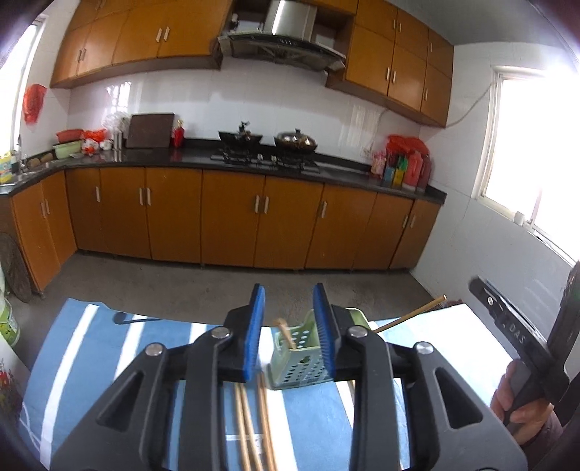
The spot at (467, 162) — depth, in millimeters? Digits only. 1332
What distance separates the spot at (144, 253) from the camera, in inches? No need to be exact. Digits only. 53
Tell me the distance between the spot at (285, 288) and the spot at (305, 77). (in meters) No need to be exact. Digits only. 1.67
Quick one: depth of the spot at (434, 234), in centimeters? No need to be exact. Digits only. 172
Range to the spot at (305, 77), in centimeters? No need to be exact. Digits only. 149
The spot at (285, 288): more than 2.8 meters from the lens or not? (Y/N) N
